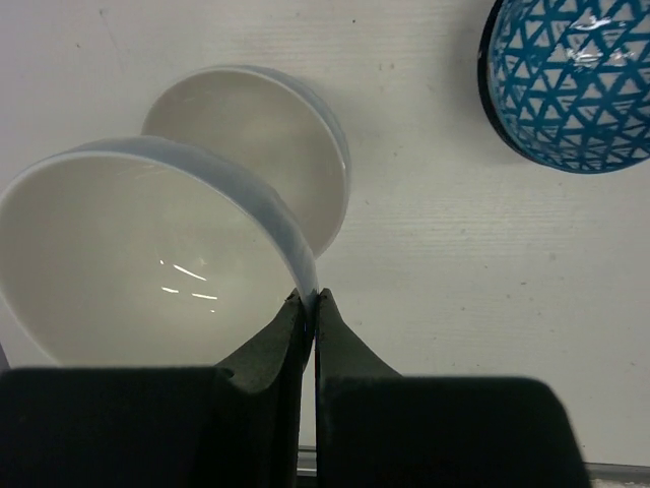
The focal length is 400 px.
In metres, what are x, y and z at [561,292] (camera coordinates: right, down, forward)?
(0.182, 0.036, 0.311)

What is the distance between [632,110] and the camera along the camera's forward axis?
22.2 cm

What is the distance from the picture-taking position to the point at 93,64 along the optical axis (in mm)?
279

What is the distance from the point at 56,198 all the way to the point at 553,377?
37.7 centimetres

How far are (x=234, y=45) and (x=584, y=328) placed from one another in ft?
1.13

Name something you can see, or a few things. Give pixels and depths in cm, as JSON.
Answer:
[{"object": "glossy white bowl", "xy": [132, 264], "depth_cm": 17.3}, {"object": "blue-patterned bowl", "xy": [569, 81], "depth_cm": 23.6}, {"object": "matte white tabletop", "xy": [457, 305], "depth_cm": 32.4}]

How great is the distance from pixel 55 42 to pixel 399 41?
0.788 ft

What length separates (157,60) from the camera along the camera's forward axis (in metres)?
0.27

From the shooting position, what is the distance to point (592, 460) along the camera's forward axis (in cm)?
37.0

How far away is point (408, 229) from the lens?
30.4 centimetres

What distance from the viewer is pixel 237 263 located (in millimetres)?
179

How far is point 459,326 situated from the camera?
1.087 feet

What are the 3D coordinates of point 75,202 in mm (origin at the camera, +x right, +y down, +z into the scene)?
(-96, -17, 148)

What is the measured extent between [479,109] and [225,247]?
197 millimetres

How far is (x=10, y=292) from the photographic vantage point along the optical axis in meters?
0.15

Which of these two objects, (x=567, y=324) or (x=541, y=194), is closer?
(x=541, y=194)

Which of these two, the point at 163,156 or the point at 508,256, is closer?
the point at 163,156

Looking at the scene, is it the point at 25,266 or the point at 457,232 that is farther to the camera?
the point at 457,232
